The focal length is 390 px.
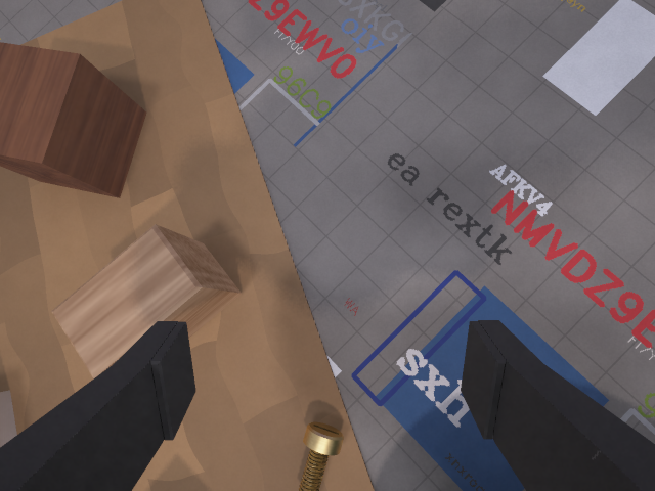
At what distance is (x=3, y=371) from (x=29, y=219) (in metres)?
0.074

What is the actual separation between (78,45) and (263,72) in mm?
105

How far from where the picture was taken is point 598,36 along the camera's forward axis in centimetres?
17.9

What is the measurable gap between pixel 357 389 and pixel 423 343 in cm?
3.4

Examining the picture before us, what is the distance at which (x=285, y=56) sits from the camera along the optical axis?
0.646ft

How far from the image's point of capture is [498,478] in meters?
0.154

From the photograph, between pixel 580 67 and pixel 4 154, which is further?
pixel 580 67

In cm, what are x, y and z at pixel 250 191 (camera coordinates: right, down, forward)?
(-3.6, -2.5, 18.5)

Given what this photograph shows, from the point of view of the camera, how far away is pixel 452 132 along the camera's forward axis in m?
0.180

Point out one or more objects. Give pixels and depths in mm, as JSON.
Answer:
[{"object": "block", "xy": [143, 296], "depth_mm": 136}, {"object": "bolt", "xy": [320, 447], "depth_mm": 147}]

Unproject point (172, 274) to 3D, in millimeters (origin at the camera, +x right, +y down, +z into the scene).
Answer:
(-54, 10, 136)

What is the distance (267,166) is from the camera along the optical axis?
18.8cm

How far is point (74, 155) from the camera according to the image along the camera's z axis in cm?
16.1

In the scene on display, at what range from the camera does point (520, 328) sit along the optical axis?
0.532 ft

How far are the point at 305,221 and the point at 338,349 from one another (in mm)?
59

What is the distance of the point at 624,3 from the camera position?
0.180 m
